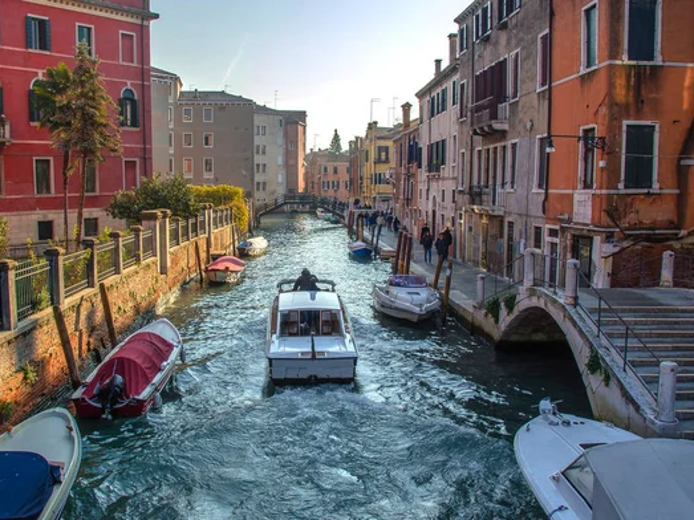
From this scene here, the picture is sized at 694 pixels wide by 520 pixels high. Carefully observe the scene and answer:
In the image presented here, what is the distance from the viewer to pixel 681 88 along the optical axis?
52.6ft

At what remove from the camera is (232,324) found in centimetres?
2122

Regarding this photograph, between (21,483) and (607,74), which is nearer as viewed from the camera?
(21,483)

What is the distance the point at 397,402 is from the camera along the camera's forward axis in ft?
45.8

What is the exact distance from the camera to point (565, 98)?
18.5m

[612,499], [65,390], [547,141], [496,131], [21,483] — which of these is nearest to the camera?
[612,499]

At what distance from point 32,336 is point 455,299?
515 inches

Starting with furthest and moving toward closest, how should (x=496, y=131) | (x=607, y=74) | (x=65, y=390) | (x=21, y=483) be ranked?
1. (x=496, y=131)
2. (x=607, y=74)
3. (x=65, y=390)
4. (x=21, y=483)

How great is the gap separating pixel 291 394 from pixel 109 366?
144 inches

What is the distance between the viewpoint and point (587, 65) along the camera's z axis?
17199 mm

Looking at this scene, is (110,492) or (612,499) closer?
(612,499)

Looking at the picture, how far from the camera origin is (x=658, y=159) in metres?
16.1

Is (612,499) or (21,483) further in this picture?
(21,483)

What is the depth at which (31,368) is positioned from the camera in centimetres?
1209

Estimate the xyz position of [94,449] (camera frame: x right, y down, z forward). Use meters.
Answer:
(-4.26, 3.19, 11.18)

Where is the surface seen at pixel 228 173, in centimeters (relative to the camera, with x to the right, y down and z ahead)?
(-1275, -938, 7179)

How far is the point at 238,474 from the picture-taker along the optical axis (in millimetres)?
10385

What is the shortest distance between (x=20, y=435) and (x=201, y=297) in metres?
16.6

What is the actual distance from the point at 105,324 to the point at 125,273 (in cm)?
261

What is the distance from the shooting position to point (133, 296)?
20.3 m

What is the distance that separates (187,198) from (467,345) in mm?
16575

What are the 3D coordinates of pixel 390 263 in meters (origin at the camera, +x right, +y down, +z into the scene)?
(2.47, 0.19, 37.99)

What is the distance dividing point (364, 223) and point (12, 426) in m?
49.4
